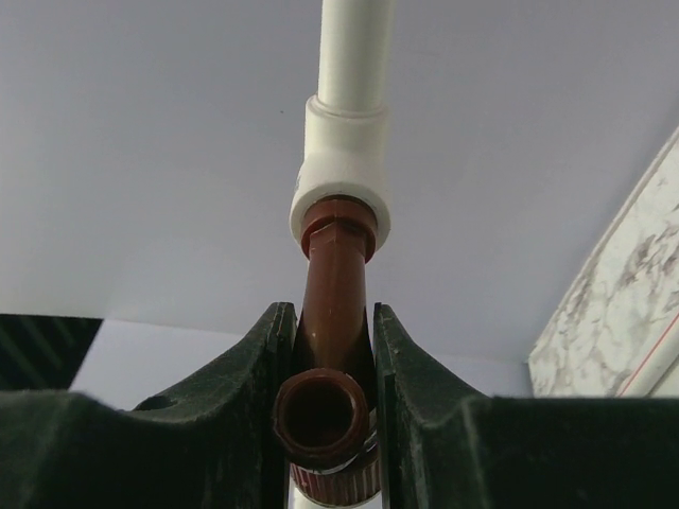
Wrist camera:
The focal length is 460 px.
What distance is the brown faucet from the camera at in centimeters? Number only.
10.3
